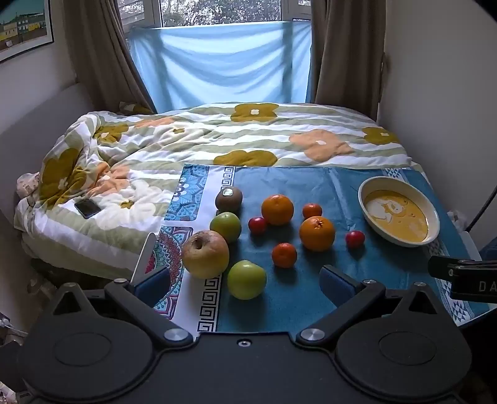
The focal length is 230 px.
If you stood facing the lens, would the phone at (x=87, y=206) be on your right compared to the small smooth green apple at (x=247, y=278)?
yes

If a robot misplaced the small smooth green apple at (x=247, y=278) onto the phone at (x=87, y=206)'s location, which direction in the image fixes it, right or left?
right

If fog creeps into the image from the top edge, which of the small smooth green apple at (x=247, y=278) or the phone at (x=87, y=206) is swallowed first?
the phone

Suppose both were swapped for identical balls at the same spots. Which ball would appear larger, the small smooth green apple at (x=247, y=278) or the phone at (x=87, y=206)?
the small smooth green apple

